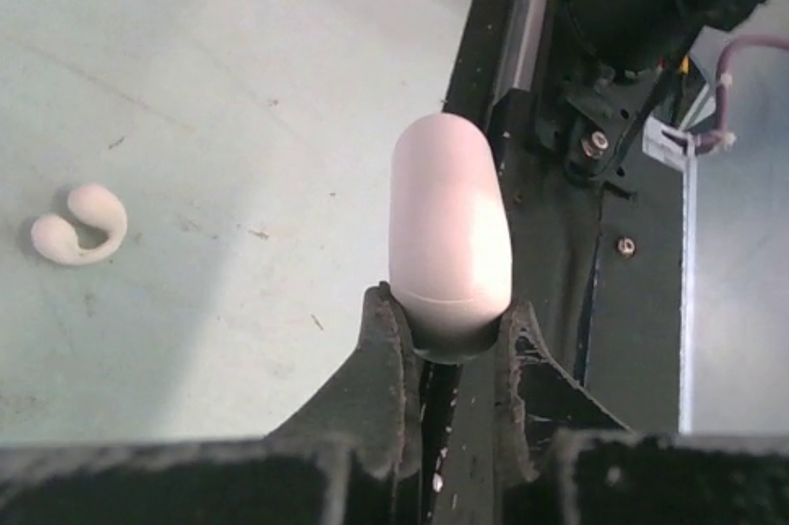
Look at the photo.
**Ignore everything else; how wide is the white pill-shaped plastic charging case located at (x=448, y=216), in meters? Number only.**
0.023

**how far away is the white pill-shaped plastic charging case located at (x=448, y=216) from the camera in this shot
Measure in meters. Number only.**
0.131

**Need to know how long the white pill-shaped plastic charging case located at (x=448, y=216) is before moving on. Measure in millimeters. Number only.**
51

